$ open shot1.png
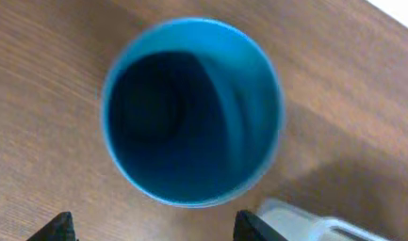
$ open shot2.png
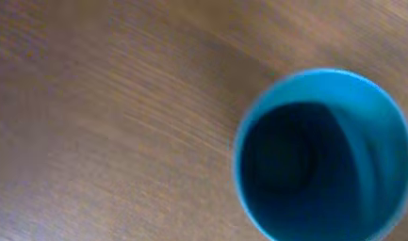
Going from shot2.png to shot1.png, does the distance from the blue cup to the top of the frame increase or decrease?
decrease
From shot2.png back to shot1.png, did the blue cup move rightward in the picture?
no
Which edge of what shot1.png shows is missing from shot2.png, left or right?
right
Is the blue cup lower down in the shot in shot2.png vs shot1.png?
yes
